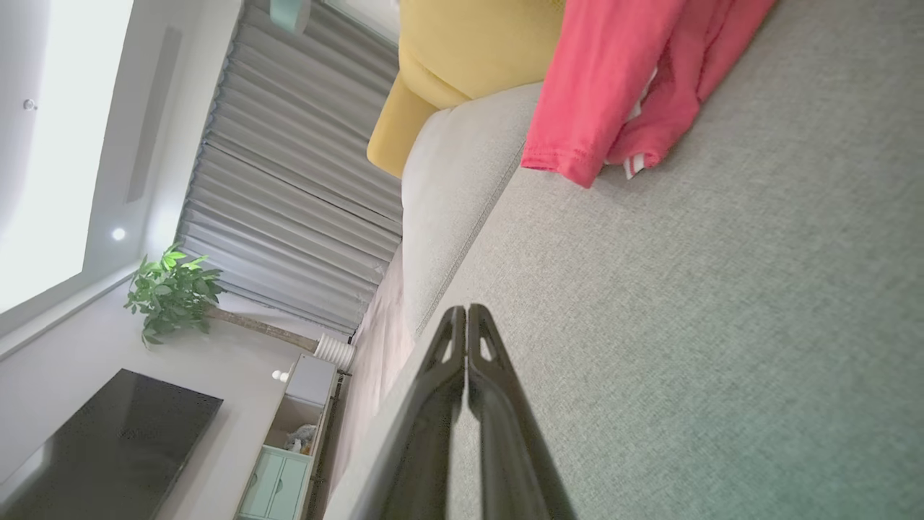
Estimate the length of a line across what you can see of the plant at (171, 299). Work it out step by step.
Real span ~ 79.5 cm
Edges: (157, 343), (186, 256)
Span in pixels = sqrt((186 - 157)**2 + (343 - 256)**2) = 92 px
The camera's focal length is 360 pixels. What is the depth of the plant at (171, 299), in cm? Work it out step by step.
Distance from the camera = focal length * real span / span in pixels = 360 * 79.5 / 92 = 311.1 cm
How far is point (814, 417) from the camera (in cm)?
10.4
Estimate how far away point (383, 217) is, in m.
3.804
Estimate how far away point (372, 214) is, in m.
3.776
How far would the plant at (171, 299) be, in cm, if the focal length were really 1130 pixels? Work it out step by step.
Distance from the camera = focal length * real span / span in pixels = 1130 * 79.5 / 92 = 976.5 cm
